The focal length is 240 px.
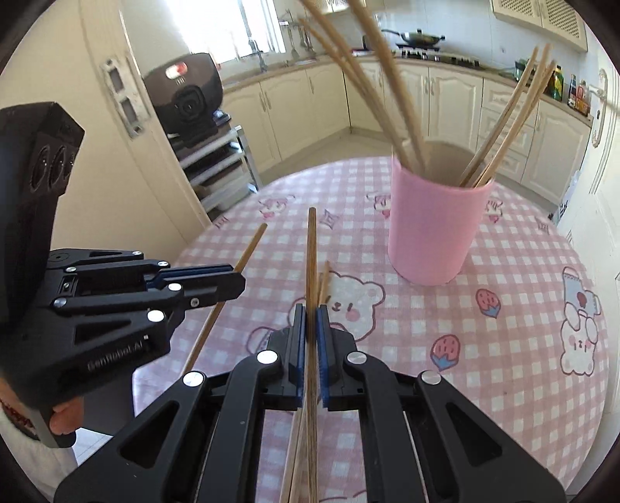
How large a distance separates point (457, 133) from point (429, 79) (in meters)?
0.44

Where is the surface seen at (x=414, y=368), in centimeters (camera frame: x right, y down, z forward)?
(8.1, 9.0, 15.5)

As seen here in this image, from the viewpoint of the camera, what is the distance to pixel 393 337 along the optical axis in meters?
0.18

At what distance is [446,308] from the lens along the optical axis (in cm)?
18.1

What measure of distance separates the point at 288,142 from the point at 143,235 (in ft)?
5.28

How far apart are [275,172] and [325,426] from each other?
179.5 cm

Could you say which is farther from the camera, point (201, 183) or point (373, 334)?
point (201, 183)

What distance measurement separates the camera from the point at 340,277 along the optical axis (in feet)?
0.74

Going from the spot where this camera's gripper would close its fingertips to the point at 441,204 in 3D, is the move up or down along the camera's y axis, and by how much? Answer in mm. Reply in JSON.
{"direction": "up", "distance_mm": 66}

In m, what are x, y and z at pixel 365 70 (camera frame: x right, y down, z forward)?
(0.460, -1.479, 1.491)

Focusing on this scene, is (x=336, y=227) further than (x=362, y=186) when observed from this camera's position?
No

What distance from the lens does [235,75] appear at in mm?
1591

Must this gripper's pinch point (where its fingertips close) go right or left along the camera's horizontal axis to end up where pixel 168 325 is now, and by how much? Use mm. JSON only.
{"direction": "left", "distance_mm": 62}

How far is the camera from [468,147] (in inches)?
52.55

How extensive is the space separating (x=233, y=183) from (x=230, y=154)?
0.399ft

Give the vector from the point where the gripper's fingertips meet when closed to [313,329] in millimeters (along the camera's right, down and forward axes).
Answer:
(1, 3, -12)

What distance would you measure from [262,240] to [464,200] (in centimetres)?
21.9

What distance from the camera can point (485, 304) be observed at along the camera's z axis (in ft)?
0.56

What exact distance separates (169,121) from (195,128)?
104 millimetres

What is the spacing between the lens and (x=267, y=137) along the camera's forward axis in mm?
1542

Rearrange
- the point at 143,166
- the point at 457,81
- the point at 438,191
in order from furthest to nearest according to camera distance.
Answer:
the point at 457,81, the point at 143,166, the point at 438,191

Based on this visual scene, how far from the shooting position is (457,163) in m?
0.16

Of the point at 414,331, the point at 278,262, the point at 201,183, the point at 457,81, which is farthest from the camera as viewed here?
the point at 457,81

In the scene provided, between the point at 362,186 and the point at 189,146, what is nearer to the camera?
the point at 362,186

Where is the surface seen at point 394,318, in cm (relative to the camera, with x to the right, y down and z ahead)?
(7.2, 5.6, 18.7)

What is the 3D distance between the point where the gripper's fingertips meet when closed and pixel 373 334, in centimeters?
8.0

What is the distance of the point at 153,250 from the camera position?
339 mm
